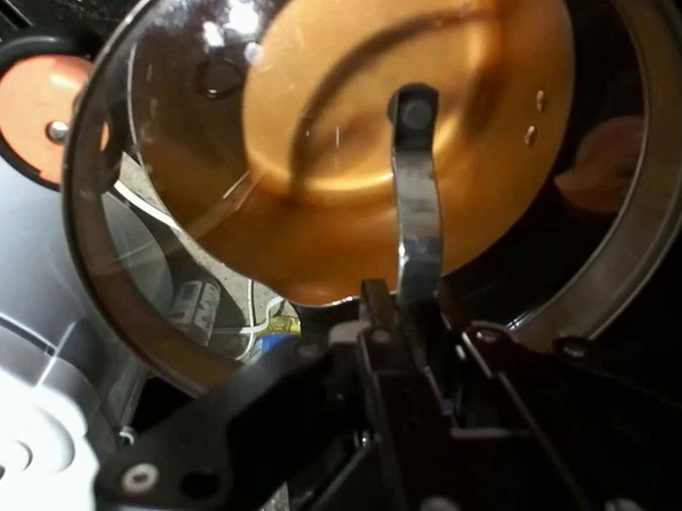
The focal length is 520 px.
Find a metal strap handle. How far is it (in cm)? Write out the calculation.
Pixel: (418, 213)
Endpoints: (395, 196), (437, 195)
Size in pixels = √((437 − 395)² + (196 − 195)²) = 42 px
True size ≈ 1.2 cm
Depth = focal length × true size / size in pixels = 520 × 1.2 / 42 = 14.9 cm
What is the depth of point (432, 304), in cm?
15.2
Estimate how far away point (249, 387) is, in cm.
10.6
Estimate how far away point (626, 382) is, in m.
0.108
